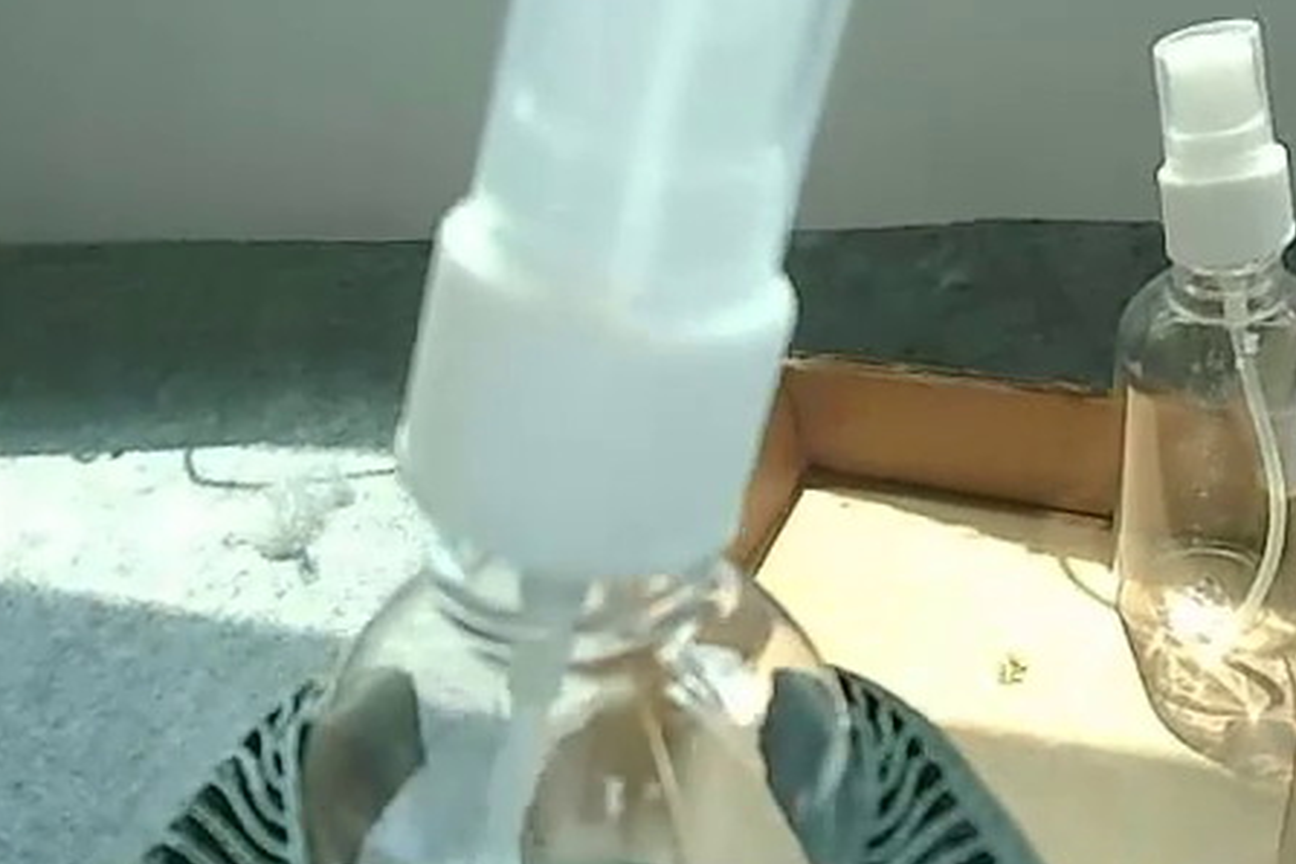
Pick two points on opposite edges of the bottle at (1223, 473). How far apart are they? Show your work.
Physical span ≈ 15.6 cm
Endpoints: (1223, 21), (1223, 763)
Span in pixels = 763 - 21 = 742 px
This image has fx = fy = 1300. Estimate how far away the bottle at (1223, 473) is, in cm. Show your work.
Depth = focal length · physical span / span in pixels = 1300 · 15.6 / 742 = 27.3 cm
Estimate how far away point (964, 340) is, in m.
0.41
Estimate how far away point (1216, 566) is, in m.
0.30
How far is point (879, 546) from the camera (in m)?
0.35
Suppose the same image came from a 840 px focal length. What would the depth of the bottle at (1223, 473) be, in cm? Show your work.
Depth = focal length · physical span / span in pixels = 840 · 15.6 / 742 = 17.7 cm
